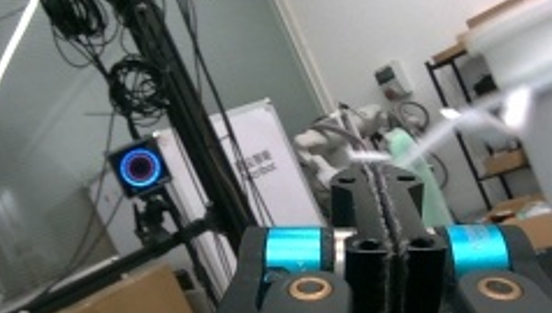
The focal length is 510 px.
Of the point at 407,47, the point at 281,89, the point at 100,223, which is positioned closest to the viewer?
the point at 100,223

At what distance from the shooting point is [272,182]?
243.6 cm

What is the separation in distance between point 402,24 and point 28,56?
218.3cm

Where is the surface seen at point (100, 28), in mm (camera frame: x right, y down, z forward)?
(-472, -345, 1442)

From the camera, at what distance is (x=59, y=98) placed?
2.907 m

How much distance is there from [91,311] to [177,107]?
0.914m

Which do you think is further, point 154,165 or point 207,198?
point 207,198

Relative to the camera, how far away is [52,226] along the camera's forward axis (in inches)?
105.48

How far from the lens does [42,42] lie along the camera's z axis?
9.689ft

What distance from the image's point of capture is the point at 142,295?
201.0cm

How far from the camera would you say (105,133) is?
298.7 centimetres

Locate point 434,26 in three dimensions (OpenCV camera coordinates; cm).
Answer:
(97.6, -79.3, 305.7)

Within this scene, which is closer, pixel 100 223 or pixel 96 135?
pixel 100 223

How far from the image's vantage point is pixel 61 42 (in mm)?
1566

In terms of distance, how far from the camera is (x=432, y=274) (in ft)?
0.266

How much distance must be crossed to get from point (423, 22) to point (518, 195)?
1230 mm

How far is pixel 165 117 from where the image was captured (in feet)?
5.151

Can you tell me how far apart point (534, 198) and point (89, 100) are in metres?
2.565

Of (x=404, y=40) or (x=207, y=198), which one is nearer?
(x=207, y=198)

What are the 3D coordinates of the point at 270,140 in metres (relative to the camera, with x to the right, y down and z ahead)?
(-0.022, -0.077, 2.503)

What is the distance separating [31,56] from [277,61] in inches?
59.40

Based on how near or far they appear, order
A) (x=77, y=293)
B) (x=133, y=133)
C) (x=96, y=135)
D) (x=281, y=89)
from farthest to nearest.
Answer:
1. (x=281, y=89)
2. (x=96, y=135)
3. (x=133, y=133)
4. (x=77, y=293)

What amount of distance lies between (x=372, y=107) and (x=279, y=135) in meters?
1.021
